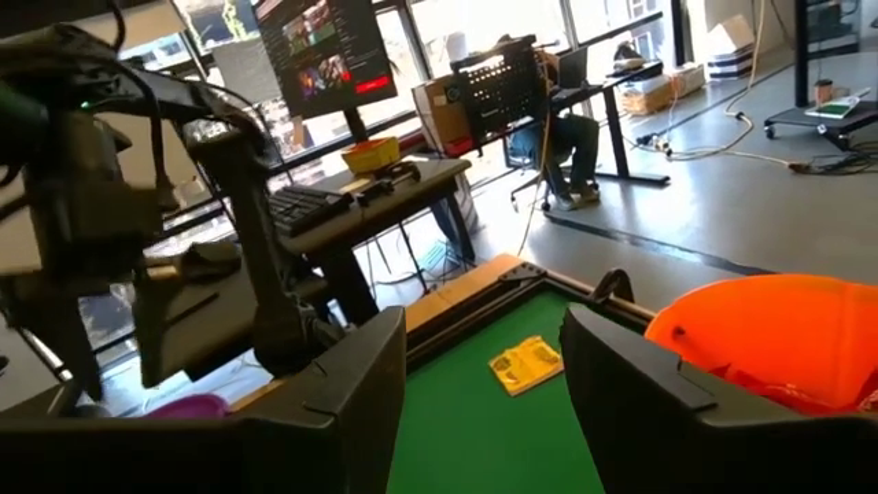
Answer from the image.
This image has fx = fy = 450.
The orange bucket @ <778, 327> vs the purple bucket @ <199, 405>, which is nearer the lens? the orange bucket
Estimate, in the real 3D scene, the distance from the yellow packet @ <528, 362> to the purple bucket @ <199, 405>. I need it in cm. My estimate is 38.8 centimeters.
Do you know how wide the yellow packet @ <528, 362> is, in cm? roughly 8.1 centimeters
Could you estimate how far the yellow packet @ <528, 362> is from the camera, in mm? Roughly 565 millimeters from the viewpoint.
